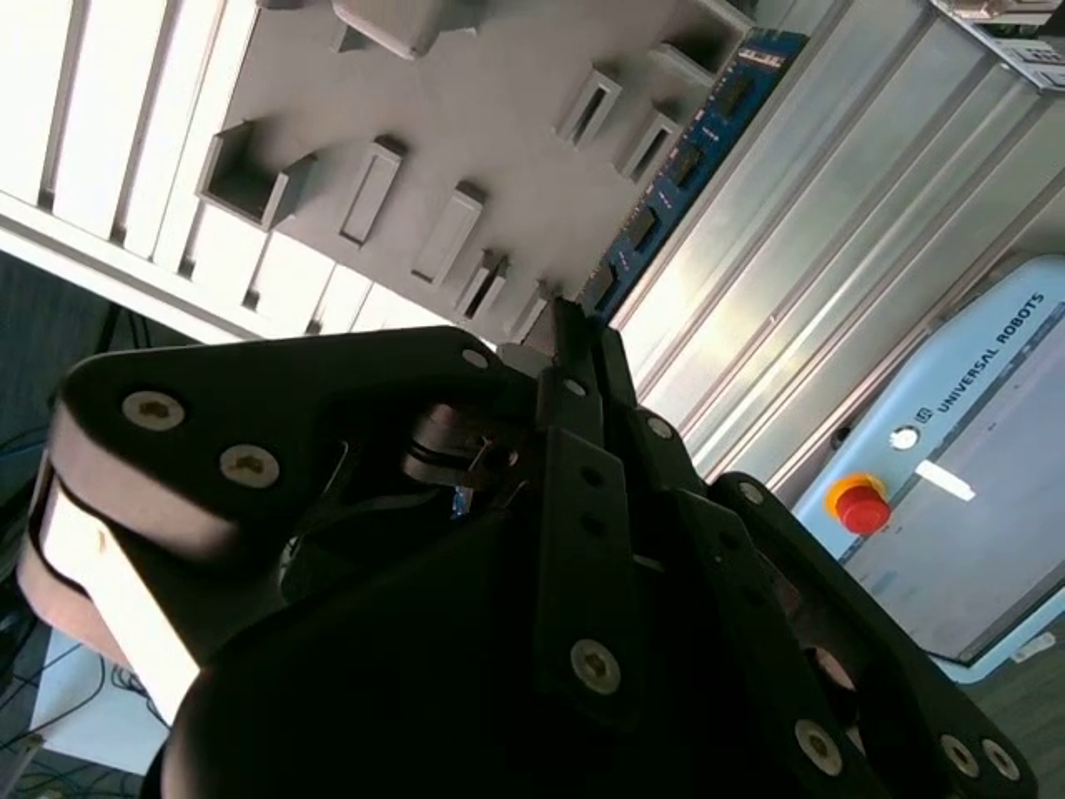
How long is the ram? 7.4 centimeters
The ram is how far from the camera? 15.0 centimeters
